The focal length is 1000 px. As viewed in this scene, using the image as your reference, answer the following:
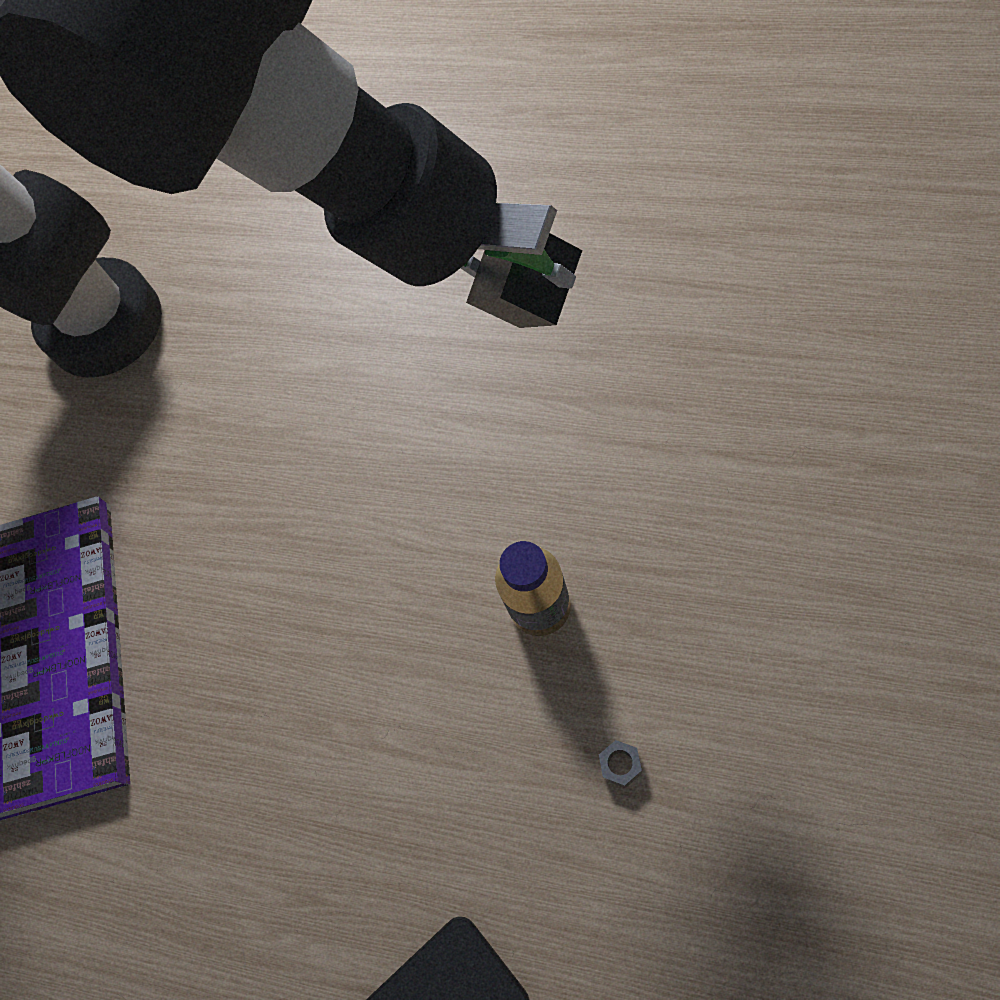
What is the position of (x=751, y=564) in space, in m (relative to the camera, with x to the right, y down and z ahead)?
(0.178, 0.046, 0.710)

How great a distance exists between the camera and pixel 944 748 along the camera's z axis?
64.1cm

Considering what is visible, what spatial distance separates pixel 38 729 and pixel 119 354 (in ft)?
1.036

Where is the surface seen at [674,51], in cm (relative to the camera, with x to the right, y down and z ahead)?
(15.9, -41.0, 91.4)

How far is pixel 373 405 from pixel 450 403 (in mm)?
64

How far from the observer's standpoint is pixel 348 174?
0.414m

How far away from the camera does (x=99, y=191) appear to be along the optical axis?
960 millimetres

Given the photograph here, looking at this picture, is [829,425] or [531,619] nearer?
[531,619]

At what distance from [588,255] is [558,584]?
1.047ft

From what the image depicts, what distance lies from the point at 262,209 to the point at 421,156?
0.534 meters

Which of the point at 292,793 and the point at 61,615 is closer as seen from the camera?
the point at 292,793

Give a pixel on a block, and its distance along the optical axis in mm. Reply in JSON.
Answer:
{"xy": [523, 287], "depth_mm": 513}

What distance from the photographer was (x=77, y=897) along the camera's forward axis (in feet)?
2.270

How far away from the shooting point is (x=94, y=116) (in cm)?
35.4

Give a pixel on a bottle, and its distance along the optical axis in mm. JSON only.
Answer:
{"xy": [532, 588], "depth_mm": 643}

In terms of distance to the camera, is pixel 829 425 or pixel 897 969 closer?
pixel 897 969

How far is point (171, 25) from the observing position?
0.327 m

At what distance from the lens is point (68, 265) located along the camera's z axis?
774 millimetres

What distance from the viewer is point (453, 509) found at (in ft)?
2.509
